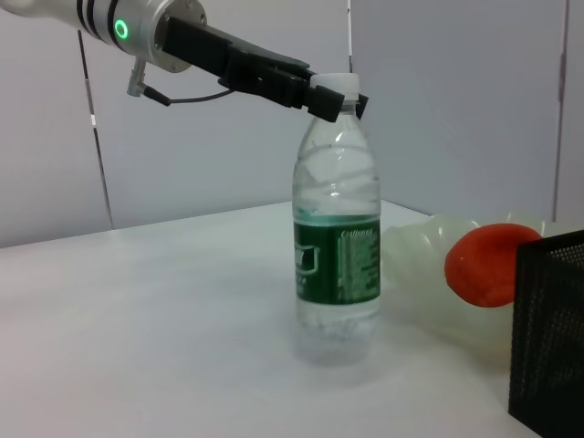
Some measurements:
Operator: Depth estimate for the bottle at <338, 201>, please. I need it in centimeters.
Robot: Around 38.3 centimeters.
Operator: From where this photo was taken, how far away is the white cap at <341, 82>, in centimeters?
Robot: It's about 37.5 centimeters away.
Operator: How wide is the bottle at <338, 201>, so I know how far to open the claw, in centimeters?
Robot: Close to 6.1 centimeters.
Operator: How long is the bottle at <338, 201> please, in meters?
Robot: That's around 0.212 meters.
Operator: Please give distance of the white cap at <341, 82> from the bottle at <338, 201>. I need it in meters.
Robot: Roughly 0.080 meters.
